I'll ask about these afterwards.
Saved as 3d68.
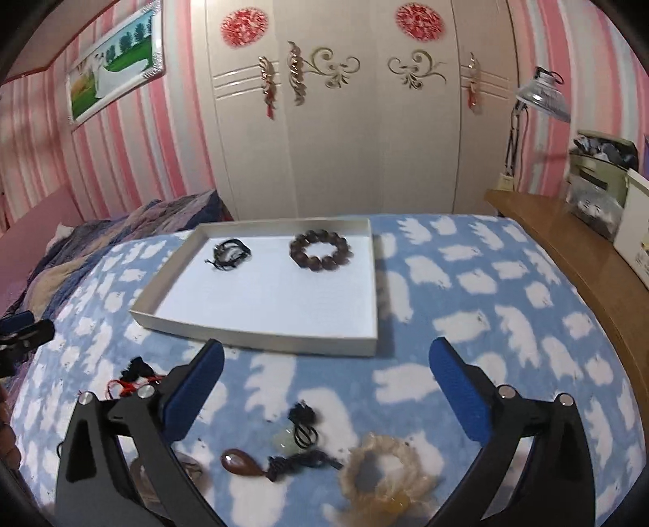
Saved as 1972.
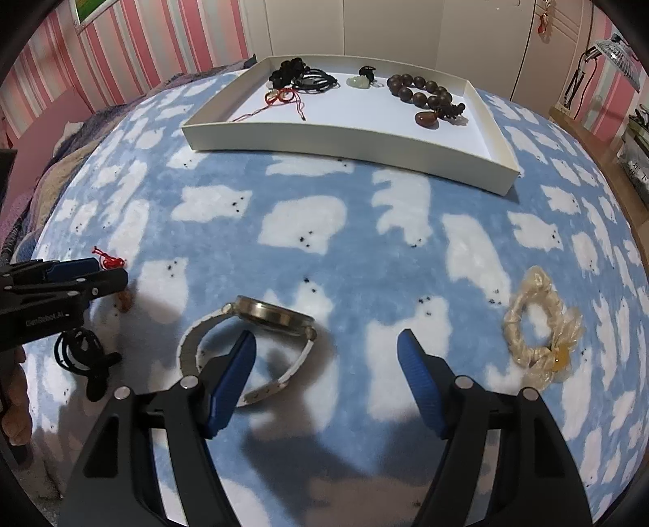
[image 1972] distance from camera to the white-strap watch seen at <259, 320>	111 millimetres
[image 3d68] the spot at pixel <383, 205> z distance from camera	1182 millimetres
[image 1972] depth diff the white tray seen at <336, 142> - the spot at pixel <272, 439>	79 millimetres
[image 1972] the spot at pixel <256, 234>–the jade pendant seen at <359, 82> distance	271 millimetres
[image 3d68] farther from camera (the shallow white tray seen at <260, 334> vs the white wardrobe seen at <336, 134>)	the white wardrobe
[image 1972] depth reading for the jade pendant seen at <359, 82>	276 millimetres
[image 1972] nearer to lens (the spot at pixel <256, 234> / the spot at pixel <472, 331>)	the spot at pixel <472, 331>
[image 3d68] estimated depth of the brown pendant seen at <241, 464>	152 millimetres
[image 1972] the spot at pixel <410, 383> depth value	96 millimetres
